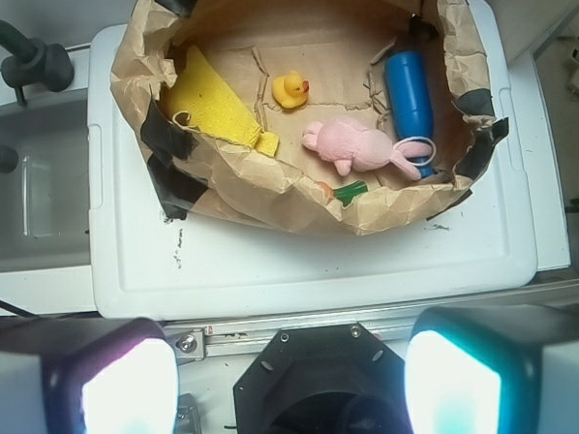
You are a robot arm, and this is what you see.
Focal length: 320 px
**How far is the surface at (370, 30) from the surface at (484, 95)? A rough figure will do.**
15 centimeters

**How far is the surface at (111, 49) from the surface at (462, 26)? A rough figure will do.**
30 centimeters

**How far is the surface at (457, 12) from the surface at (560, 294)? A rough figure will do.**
27 centimeters

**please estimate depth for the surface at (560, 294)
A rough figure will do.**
29 centimeters

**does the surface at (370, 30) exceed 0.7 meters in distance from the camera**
No

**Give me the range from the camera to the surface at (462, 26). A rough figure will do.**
19 centimeters

